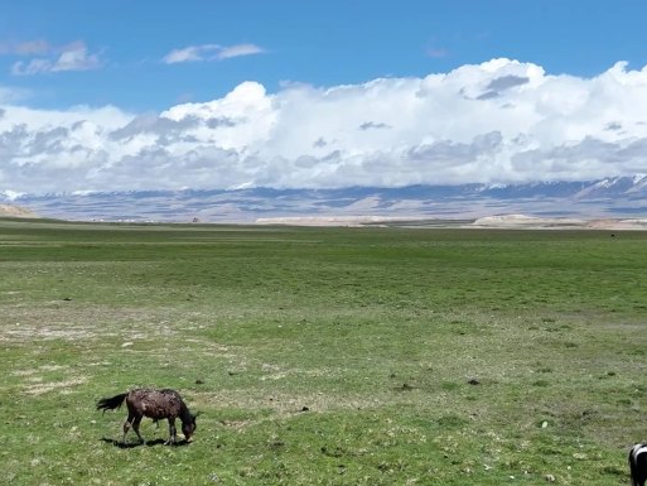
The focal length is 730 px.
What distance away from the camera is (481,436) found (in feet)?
63.3

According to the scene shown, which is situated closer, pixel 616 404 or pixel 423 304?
pixel 616 404

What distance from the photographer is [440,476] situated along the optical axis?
16.3 m

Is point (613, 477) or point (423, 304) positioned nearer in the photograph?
point (613, 477)

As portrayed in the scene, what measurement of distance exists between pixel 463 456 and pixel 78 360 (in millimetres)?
18031

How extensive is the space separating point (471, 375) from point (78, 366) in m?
15.1

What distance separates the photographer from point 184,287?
2411 inches

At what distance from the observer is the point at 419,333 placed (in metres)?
36.9

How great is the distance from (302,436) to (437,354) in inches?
523

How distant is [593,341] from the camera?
34.2 metres

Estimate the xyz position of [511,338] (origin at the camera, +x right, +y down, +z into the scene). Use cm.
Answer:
(912, 465, 3529)

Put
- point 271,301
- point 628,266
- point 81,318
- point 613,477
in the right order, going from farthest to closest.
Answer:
1. point 628,266
2. point 271,301
3. point 81,318
4. point 613,477

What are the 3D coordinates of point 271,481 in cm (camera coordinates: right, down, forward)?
(-115, 529, 1616)

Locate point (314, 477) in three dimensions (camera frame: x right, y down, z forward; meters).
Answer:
(-0.20, 5.28, 16.36)

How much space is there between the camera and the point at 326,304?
161 ft

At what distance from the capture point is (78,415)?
844 inches

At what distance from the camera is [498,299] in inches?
2028

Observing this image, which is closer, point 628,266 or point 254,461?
point 254,461

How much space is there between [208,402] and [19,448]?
246 inches

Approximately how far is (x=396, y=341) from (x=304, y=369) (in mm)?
7679

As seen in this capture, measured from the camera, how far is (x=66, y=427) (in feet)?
66.5

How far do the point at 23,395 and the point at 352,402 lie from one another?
428 inches

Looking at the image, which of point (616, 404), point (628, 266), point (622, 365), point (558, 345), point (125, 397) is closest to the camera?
point (125, 397)
